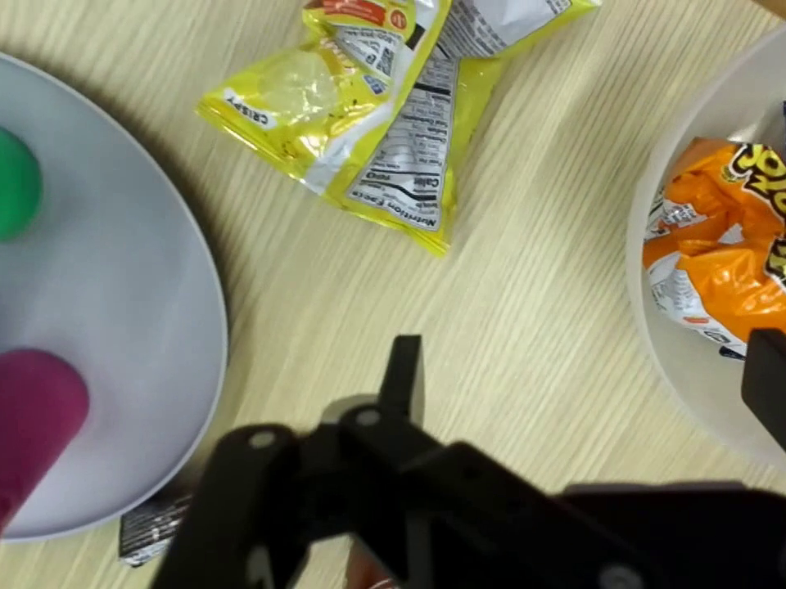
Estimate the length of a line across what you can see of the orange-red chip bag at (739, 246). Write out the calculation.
Actual span ≈ 8.7 cm
Edges: (734, 351), (744, 144)
Apparent span = √((744 - 734)² + (351 - 144)²) = 207 px
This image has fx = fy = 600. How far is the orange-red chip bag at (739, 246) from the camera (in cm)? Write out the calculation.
Depth = focal length × actual span / apparent span = 600 × 8.7 / 207 = 25.2 cm
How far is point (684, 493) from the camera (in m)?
0.096
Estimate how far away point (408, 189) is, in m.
0.274
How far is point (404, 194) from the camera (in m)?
0.275
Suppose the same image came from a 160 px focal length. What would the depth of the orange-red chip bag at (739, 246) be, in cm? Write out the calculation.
Depth = focal length × actual span / apparent span = 160 × 8.7 / 207 = 6.7 cm
